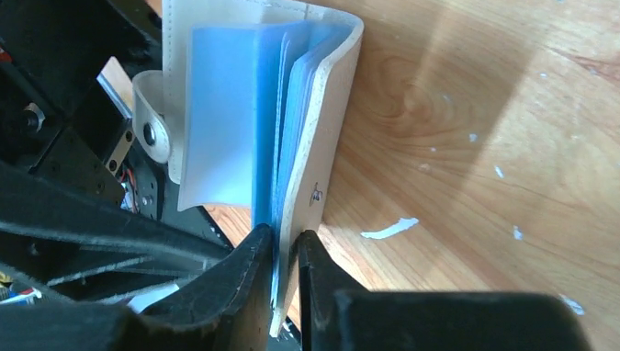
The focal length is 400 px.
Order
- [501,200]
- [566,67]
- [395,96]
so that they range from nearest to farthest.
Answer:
[566,67] → [501,200] → [395,96]

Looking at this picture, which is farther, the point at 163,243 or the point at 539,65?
the point at 163,243

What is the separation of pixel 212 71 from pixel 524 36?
10.2 centimetres

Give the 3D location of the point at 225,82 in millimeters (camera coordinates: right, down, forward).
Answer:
(-31, -34, 146)

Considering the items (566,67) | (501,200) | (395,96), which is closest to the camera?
(566,67)

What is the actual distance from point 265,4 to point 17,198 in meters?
0.102

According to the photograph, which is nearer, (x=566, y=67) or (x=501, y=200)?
(x=566, y=67)

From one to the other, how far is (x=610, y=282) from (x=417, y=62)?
0.092 m

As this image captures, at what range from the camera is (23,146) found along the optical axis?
0.494ft

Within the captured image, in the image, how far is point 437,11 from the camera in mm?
135

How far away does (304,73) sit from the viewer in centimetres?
11.4

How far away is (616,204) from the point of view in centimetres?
10.8

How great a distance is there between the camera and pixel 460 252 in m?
0.148

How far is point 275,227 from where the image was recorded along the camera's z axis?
135mm

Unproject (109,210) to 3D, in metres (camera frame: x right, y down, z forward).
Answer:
(-0.069, 0.012, 0.133)

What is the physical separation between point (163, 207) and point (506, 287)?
0.309 m

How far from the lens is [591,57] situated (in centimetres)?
10.6

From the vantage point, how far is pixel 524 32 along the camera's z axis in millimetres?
117

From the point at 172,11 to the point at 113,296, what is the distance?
117 millimetres

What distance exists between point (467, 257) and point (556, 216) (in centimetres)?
3.6

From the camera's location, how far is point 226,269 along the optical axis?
9.7 centimetres

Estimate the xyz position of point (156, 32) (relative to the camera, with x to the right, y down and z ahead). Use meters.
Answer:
(-0.067, -0.062, 0.170)
